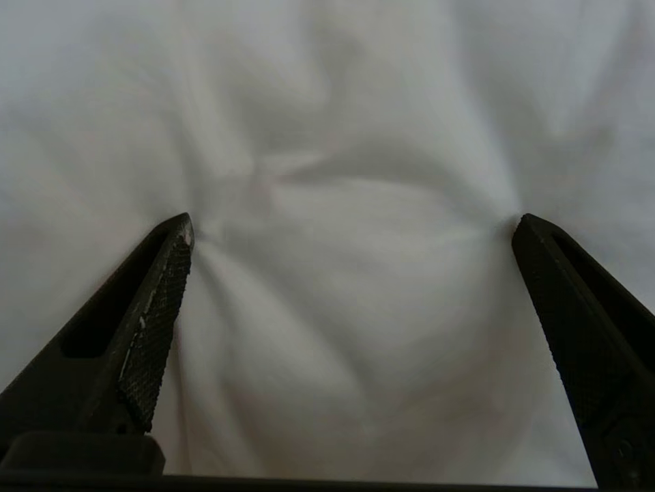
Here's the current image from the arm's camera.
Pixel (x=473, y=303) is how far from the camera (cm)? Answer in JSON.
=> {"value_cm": 12.9}
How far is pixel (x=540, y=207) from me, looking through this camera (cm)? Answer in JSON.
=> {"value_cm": 12.4}
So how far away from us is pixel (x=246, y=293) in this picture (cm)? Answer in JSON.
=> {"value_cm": 12.6}
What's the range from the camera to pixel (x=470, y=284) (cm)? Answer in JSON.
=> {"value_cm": 13.1}
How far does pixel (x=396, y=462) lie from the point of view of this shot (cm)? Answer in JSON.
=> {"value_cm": 12.9}
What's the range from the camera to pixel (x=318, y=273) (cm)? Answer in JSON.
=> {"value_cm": 12.7}
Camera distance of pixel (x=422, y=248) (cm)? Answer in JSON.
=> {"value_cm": 13.2}
